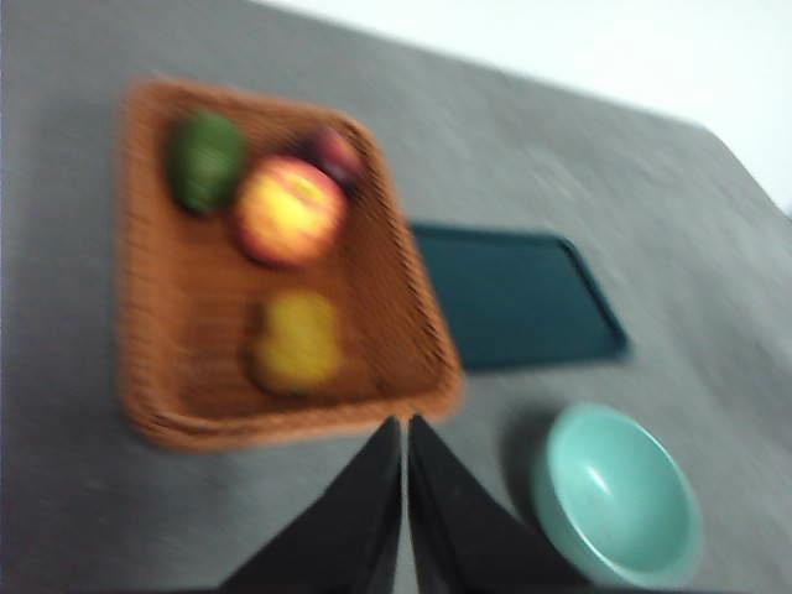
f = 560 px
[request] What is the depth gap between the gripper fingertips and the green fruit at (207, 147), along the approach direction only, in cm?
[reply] Approx. 29.6 centimeters.
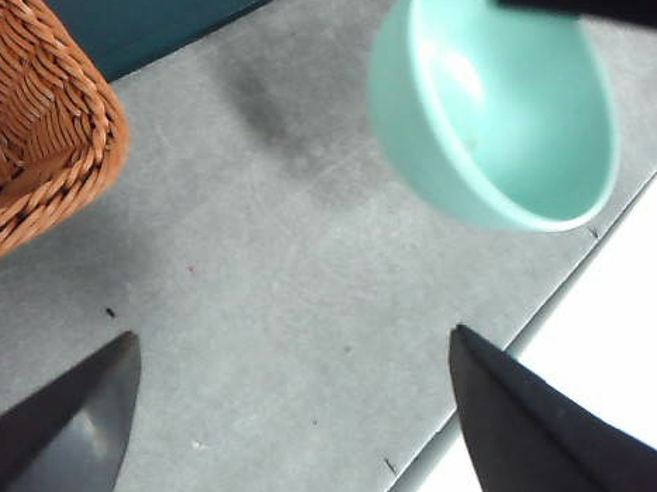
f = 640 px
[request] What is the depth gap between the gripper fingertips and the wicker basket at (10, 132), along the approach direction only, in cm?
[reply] Approx. 17.7 centimeters.
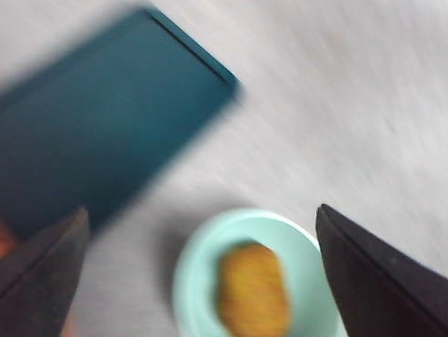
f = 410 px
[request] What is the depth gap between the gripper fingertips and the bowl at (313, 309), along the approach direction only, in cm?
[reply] Approx. 14.1 centimeters.
